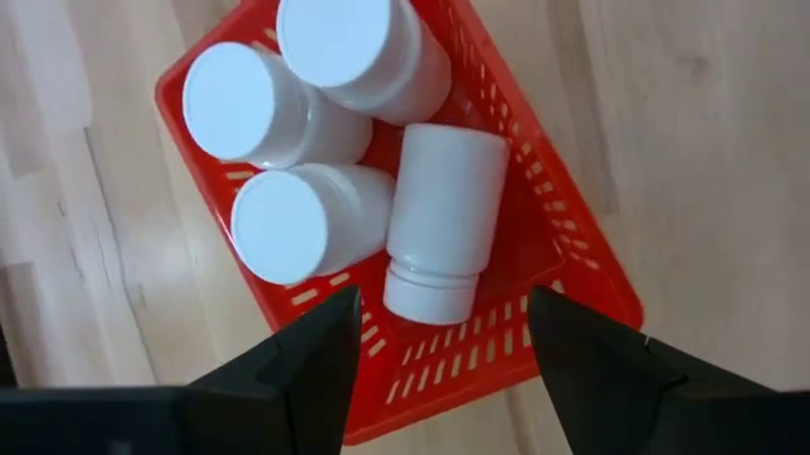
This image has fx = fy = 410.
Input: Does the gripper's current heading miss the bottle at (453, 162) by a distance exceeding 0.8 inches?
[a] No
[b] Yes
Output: [b] Yes
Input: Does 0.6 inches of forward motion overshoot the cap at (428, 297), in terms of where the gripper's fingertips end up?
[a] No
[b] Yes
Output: [a] No
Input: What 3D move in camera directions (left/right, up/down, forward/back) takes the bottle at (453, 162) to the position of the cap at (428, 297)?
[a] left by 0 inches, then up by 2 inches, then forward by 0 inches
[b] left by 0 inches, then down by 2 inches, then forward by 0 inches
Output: [b] left by 0 inches, then down by 2 inches, then forward by 0 inches
